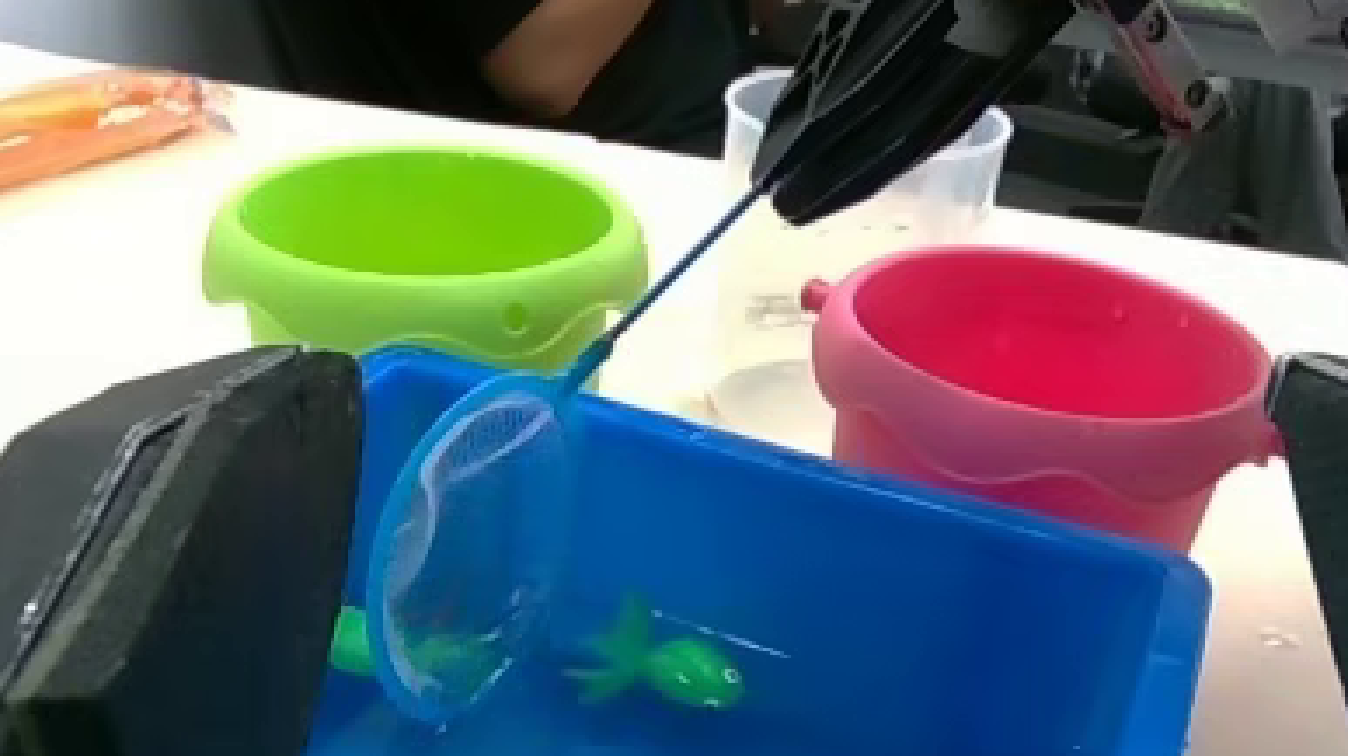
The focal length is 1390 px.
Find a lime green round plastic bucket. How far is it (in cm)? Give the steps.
Position in the image: (423, 283)
Edge pixels: (211, 232), (644, 274)
Apparent size = √((644 − 211)² + (274 − 232)²) = 435 px
Actual size ≈ 10.5 cm
Distance from the camera = focal length × actual size ÷ apparent size = 1390 × 10.5 ÷ 435 = 33.6 cm
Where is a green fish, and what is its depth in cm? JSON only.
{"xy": [687, 667], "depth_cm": 32.3}
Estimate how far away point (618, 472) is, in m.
0.309
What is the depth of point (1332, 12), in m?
0.240
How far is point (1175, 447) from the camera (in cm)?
29.1
